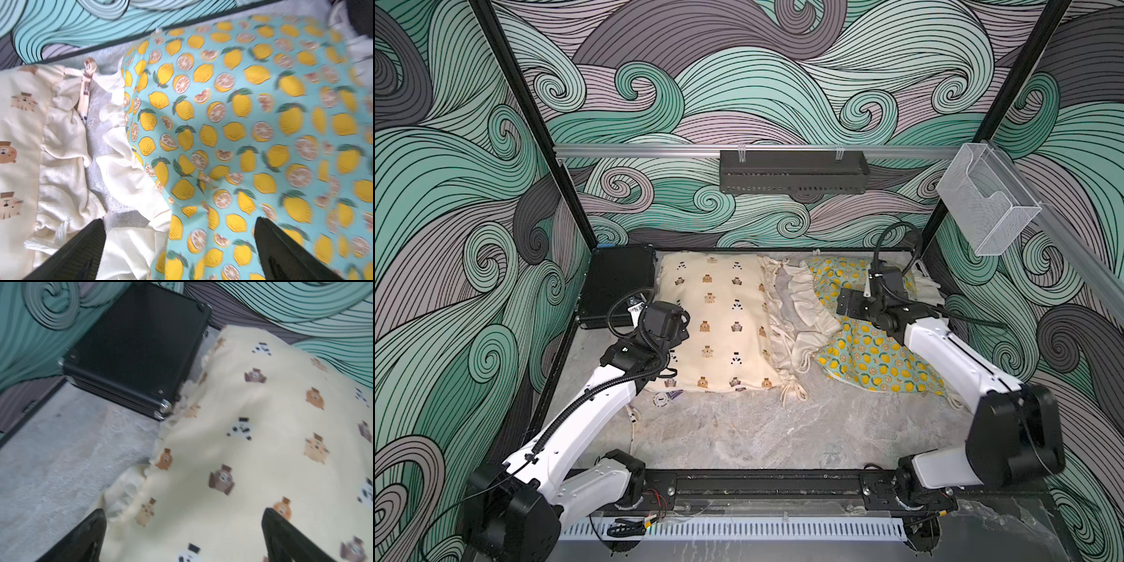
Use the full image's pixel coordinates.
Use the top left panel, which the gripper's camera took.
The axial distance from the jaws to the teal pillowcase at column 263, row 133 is 85 millimeters.
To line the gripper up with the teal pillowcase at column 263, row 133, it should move 91 millimeters to the right and 21 millimeters up.
